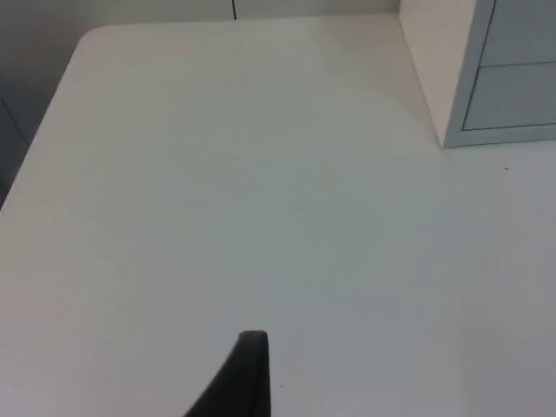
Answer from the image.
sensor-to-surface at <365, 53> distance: 670 mm.
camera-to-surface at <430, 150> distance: 552 mm.
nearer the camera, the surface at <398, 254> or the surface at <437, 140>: The surface at <398, 254>.
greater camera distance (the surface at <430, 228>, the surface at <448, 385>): The surface at <430, 228>.
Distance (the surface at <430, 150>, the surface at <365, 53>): 187 mm.
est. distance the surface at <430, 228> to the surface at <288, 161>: 160 mm.
